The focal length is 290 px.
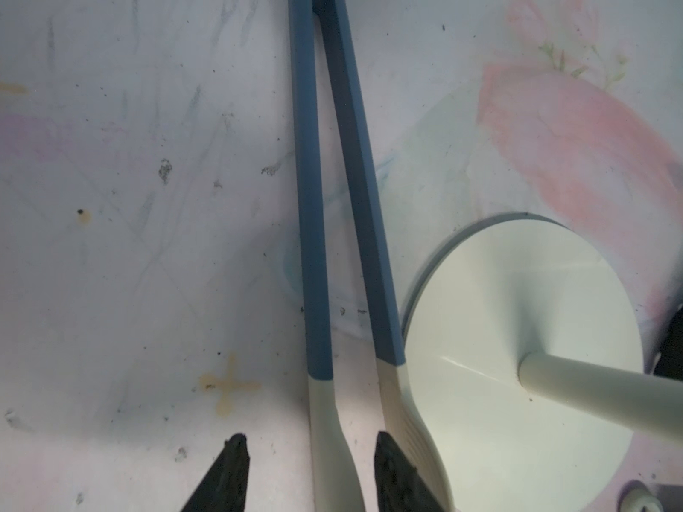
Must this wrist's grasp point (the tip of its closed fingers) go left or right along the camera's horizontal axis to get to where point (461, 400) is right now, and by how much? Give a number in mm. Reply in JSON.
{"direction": "right", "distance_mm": 65}

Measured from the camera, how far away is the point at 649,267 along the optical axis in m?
0.186

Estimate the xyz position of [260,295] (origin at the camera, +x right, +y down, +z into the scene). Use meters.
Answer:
(-0.035, 0.016, 0.118)

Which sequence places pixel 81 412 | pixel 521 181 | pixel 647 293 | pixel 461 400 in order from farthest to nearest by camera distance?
1. pixel 647 293
2. pixel 521 181
3. pixel 461 400
4. pixel 81 412

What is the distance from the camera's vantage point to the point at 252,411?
11.2 centimetres

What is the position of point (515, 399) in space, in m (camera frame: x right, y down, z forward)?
(0.083, 0.066, 0.146)

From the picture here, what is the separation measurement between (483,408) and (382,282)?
76mm

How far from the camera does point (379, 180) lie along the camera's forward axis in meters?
0.139

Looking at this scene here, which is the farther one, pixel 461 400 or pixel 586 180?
pixel 586 180

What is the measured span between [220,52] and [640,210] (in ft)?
0.779

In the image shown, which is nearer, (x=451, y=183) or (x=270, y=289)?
(x=270, y=289)

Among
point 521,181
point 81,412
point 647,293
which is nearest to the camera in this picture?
point 81,412

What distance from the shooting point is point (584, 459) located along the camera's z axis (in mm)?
159

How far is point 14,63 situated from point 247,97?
0.280 feet

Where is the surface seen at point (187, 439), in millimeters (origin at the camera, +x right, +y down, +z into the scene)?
(-61, 68, 103)

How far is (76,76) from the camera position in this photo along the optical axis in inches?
4.11

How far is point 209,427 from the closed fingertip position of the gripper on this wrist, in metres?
0.046

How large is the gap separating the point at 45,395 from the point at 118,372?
0.082 feet

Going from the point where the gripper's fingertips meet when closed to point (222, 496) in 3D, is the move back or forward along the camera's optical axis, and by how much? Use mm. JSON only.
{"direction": "back", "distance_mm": 30}

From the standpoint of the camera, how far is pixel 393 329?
0.399 ft

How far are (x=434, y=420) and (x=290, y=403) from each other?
0.066 m

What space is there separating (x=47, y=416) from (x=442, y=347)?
0.525 feet

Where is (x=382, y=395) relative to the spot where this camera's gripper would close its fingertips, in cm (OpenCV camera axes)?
(2.8, 0.2, 3.6)

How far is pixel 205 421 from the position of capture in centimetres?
10.6

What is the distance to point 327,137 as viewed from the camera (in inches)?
5.24

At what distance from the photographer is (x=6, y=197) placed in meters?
0.093

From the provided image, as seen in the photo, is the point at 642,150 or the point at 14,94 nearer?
the point at 14,94
